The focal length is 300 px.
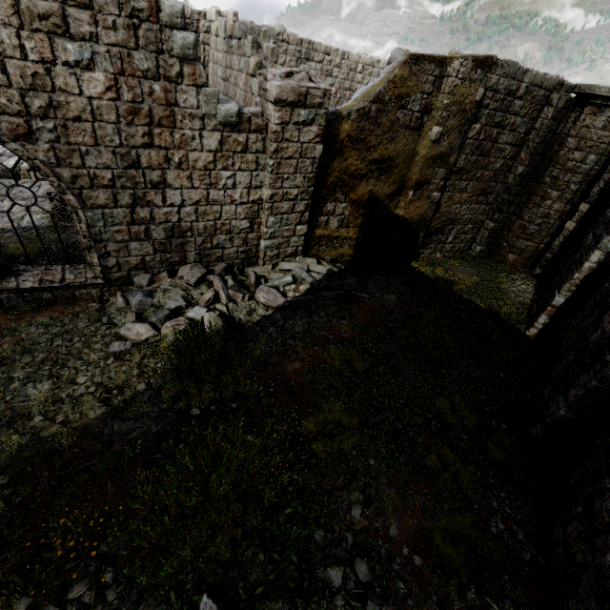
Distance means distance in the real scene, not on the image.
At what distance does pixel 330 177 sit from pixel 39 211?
11.0m

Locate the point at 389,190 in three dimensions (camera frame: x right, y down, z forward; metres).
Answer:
(2.64, -3.59, 9.53)

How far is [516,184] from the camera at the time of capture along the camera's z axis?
1149 centimetres

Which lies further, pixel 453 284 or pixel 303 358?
pixel 453 284

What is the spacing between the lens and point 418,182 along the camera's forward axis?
9.48 meters

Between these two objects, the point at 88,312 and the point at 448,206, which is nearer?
the point at 88,312

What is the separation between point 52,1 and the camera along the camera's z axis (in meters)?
4.78

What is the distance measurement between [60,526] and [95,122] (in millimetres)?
6693

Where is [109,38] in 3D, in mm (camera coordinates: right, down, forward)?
(-3361, -4572, 5234)

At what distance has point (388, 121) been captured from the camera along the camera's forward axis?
318 inches

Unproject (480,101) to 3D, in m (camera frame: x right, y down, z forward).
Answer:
(5.17, -5.98, 8.97)

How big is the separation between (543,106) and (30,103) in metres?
14.0

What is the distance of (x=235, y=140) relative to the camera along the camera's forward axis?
695 cm

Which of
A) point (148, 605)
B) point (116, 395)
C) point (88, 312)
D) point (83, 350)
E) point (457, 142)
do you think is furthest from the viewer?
point (457, 142)

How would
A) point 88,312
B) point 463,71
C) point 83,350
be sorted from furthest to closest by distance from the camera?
point 463,71 → point 88,312 → point 83,350

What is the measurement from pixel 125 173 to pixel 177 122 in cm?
157

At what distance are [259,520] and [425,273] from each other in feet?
31.9

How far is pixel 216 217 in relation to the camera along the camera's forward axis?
7895 mm

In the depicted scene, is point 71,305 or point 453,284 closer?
point 71,305

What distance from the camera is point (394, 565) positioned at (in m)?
4.00

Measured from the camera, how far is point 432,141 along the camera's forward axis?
345 inches

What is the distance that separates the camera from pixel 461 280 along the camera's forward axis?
1103cm

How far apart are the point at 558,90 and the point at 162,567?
51.4 feet
